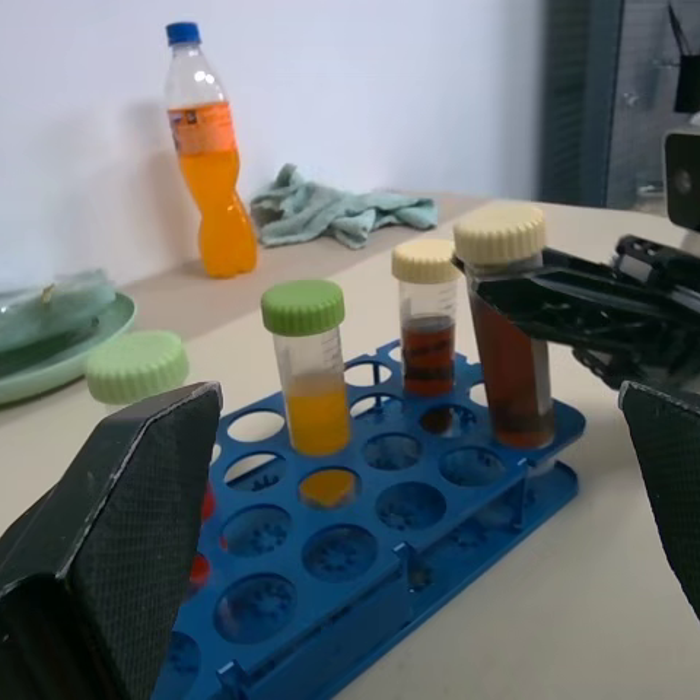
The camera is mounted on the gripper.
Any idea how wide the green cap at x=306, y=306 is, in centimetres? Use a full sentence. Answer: The true width of the green cap at x=306, y=306 is 3.2 centimetres.
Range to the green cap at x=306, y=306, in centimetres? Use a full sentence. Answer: From the viewpoint of this photo, the green cap at x=306, y=306 is 22.2 centimetres away.
